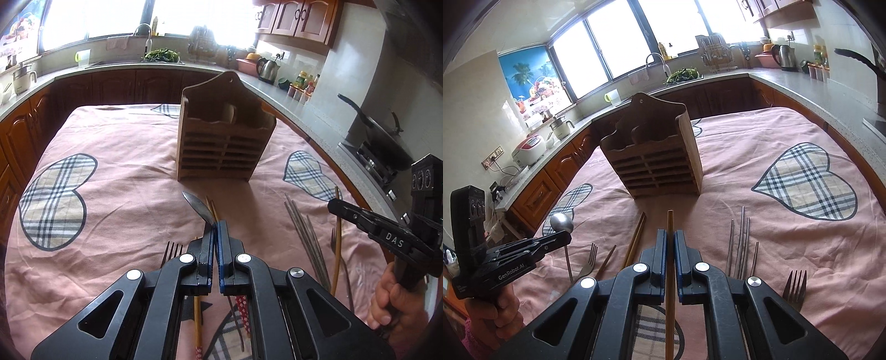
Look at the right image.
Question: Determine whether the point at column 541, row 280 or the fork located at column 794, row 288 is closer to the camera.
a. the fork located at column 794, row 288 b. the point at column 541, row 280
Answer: a. the fork located at column 794, row 288

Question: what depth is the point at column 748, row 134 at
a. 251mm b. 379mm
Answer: b. 379mm

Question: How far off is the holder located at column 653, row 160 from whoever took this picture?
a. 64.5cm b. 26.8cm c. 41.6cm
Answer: b. 26.8cm

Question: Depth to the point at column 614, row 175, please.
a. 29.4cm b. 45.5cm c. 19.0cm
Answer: b. 45.5cm

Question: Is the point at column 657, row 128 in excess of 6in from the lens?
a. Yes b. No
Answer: a. Yes

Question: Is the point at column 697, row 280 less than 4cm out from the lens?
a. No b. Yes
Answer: a. No

